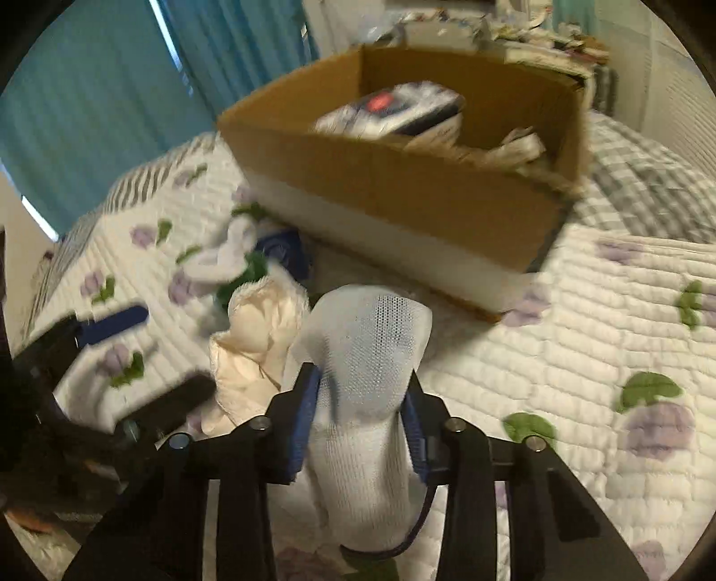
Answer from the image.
What's the depth of the cream cloth at (x=254, y=339) in this frame?
Answer: 131 mm.
What's the depth of the cardboard box at (x=402, y=188) in this frame?
Answer: 104 mm.
What's the depth of the white sock at (x=365, y=402) in this frame?
Answer: 99 mm.
What's the depth of the point at (x=375, y=91) in this frame?
Answer: 234 mm.
What's the depth of the point at (x=344, y=372) in this frame?
Answer: 104 mm.
What's the depth of the point at (x=522, y=240) in this frame?
Answer: 88 mm.
